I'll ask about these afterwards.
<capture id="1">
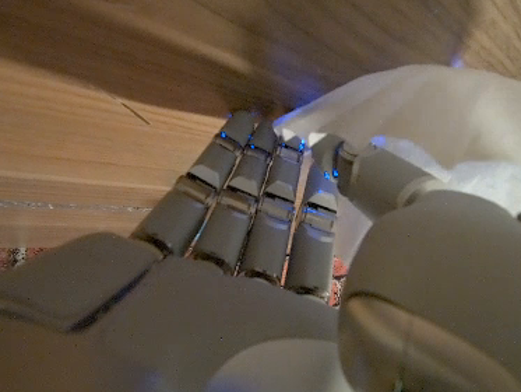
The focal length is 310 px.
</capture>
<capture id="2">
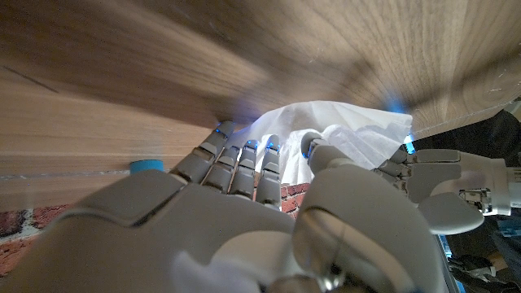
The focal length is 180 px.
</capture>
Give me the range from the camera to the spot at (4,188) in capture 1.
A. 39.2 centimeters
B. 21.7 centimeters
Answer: B
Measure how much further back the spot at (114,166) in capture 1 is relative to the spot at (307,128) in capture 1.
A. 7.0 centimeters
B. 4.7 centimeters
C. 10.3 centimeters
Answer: A
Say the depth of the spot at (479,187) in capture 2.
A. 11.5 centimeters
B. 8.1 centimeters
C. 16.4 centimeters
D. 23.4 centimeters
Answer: D
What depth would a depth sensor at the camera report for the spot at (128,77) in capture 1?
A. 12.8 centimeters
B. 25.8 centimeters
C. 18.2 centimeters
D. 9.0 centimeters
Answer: A
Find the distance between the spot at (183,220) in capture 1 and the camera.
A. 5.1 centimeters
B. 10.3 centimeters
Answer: B
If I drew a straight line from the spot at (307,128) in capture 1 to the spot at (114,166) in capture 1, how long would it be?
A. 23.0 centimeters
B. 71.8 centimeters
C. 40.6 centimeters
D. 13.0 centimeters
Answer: D
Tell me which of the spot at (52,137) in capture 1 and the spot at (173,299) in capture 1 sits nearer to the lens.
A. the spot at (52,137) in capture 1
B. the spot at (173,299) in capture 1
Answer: B
